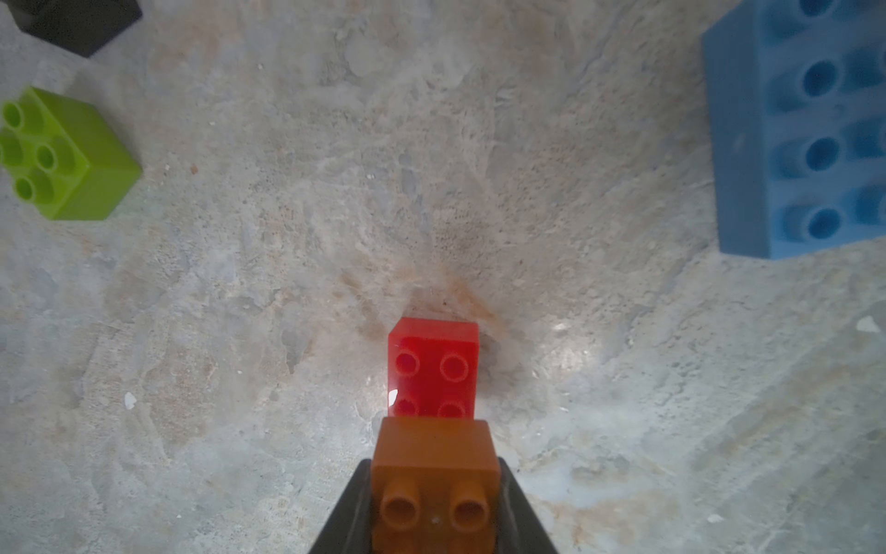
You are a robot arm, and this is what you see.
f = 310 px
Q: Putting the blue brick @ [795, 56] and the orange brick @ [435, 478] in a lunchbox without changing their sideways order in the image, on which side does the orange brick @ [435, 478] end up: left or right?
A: left
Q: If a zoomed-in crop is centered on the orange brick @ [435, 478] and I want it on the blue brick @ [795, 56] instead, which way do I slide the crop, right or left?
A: right
